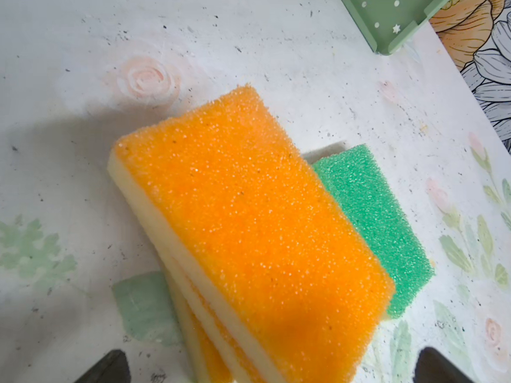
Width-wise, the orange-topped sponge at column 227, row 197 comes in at 7.1 cm.
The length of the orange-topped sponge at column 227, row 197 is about 11.4 cm.
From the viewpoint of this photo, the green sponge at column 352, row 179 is 23.0 cm away.
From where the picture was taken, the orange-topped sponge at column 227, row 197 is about 11.2 cm away.
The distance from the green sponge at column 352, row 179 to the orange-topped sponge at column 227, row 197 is 14.3 cm.
